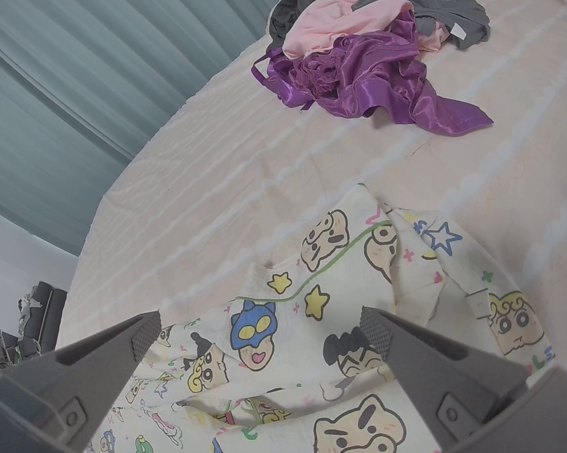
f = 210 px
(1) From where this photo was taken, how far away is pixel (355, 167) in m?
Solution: Looks like 0.214 m.
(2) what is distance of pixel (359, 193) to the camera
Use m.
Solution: Somewhere near 0.172 m.
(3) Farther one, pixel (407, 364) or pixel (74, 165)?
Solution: Pixel (74, 165) is more distant.
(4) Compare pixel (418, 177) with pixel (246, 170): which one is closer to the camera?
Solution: Pixel (418, 177), by the look of it.
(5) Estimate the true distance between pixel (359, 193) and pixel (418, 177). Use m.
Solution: ~0.061 m
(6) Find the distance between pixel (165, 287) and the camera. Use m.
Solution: It's 0.282 m away.
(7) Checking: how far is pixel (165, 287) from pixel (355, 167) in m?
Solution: They're about 0.300 m apart.
